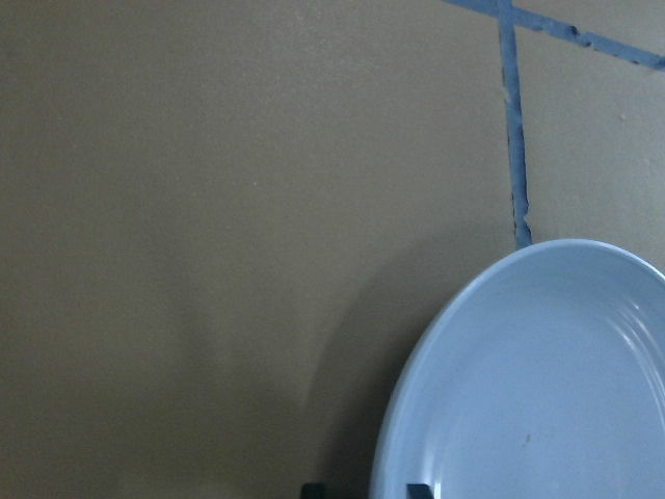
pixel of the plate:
(540, 386)
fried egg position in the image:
No fried egg in this image
